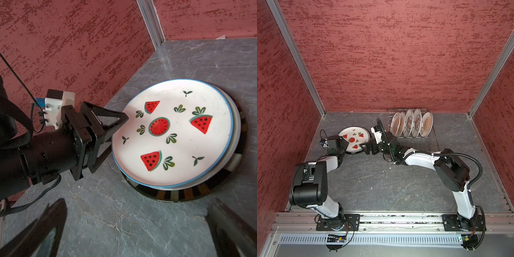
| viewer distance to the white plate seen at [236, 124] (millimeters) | 200 |
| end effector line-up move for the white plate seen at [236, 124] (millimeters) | 139 to the right, 0 up |
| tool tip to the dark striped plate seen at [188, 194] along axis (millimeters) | 69 |
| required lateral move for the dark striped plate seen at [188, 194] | right |
